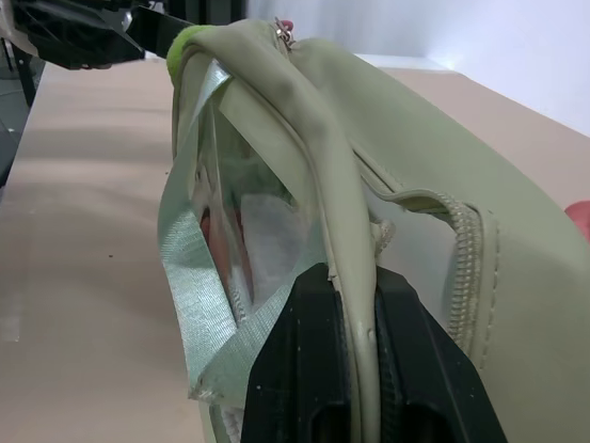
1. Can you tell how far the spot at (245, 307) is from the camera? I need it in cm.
Around 16.8 cm.
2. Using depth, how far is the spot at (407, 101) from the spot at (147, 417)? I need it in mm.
Roughly 174 mm in a straight line.
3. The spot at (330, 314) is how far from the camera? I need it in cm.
Roughly 6.9 cm from the viewpoint.
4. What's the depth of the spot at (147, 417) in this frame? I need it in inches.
7.5 in, roughly.
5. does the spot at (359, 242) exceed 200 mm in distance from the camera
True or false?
False
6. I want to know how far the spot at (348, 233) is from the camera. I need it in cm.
Estimated at 8.3 cm.
